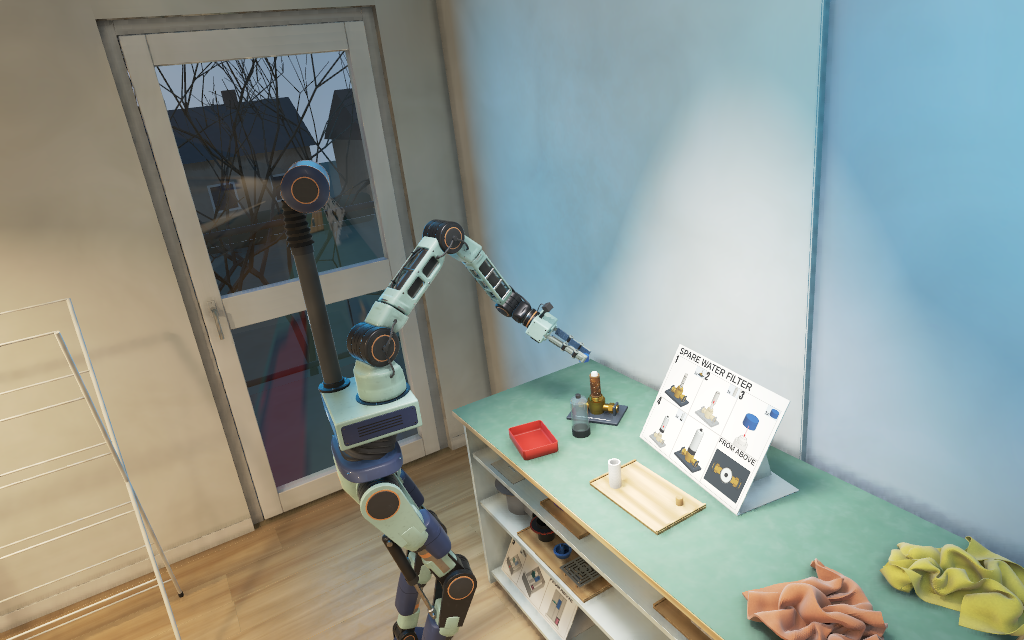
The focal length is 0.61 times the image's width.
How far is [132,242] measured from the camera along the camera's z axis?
7.899 feet

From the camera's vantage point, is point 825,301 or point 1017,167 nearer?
point 1017,167

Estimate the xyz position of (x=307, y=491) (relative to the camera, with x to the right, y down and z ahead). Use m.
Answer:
(-0.984, 0.825, 3.044)

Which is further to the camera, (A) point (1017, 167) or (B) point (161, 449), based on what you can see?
(B) point (161, 449)

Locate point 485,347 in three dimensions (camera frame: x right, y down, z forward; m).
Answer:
(-0.140, 0.145, 3.331)

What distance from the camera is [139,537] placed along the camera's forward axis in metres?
2.683

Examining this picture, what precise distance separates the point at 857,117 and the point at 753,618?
104.7cm

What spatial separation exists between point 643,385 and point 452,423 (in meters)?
1.429

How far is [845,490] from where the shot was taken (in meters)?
1.552

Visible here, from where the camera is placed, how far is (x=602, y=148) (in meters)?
2.068

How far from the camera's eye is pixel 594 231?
7.311 feet

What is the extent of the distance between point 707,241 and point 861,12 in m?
0.662

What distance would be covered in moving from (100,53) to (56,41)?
0.413 ft

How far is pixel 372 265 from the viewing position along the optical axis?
115.53 inches

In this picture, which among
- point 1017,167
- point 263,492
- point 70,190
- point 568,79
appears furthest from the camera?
point 263,492

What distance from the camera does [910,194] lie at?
1.297 metres

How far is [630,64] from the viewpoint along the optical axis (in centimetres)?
185.4

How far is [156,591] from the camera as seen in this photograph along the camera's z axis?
2.616 metres

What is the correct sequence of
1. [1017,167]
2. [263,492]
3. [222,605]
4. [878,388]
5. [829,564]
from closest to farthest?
[1017,167] < [829,564] < [878,388] < [222,605] < [263,492]

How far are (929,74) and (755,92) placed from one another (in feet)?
1.266

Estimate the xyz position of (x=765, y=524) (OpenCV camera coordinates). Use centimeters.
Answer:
(59.0, 47.6, 147.2)

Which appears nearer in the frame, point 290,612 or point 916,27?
point 916,27

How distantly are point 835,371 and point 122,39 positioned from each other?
2.559 metres
